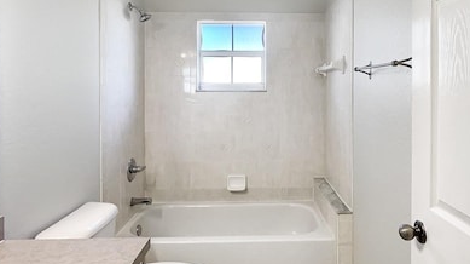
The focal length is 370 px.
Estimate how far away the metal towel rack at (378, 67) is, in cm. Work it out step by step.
Edge pixels: (354, 71), (412, 57)
Physical span ≈ 29.9 cm
Apparent span = √((412 − 354)² + (71 − 57)²) = 60 px
Depth = focal length × physical span ÷ apparent span = 370 × 29.9 ÷ 60 = 184.4 cm
